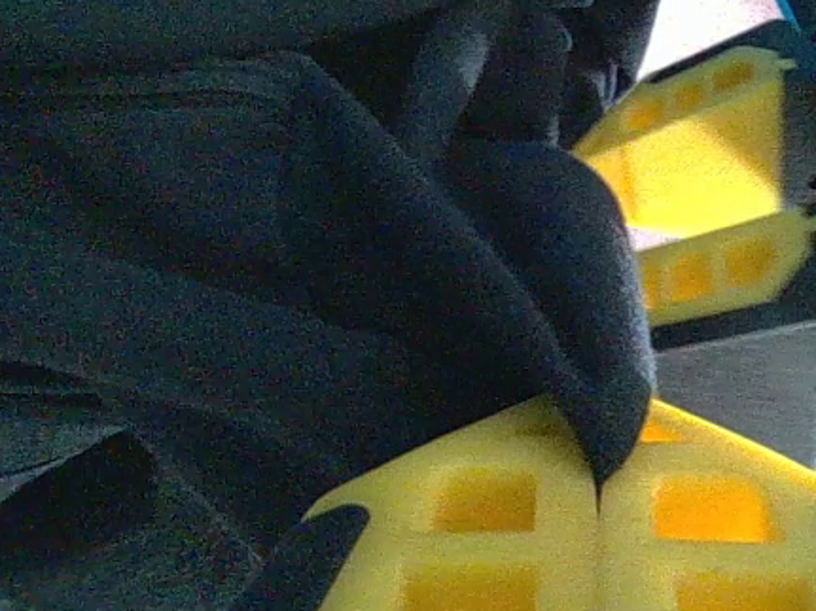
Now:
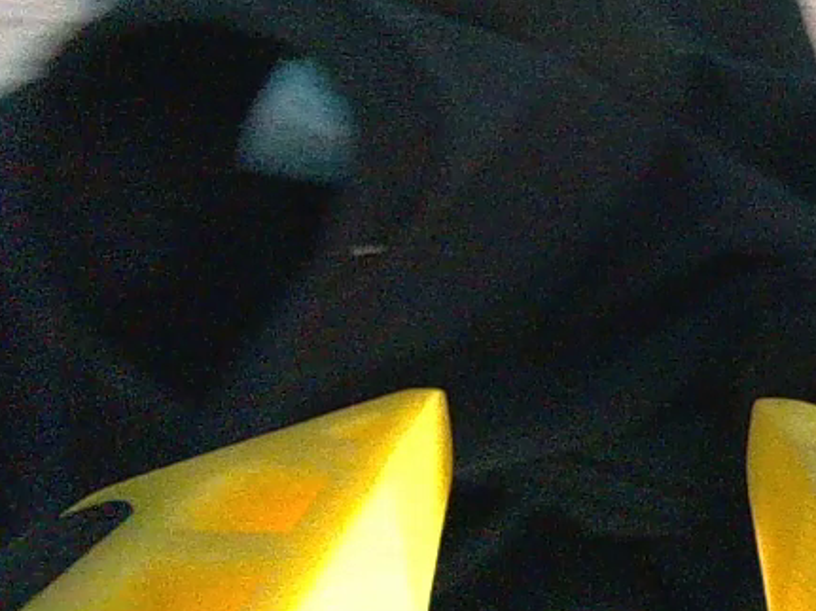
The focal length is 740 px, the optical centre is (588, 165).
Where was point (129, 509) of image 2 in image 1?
on the gripper
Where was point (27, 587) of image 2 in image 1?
on the gripper
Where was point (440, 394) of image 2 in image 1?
on the gripper
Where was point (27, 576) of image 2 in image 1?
on the gripper
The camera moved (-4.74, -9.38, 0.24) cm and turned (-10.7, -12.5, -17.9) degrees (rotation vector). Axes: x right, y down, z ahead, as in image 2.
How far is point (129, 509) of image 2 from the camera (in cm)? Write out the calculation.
In image 1: it moves with the camera, so can't triangulate
Estimated depth ≈ 6.3 cm
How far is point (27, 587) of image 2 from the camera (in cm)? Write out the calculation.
In image 1: it moves with the camera, so can't triangulate
Estimated depth ≈ 5.4 cm
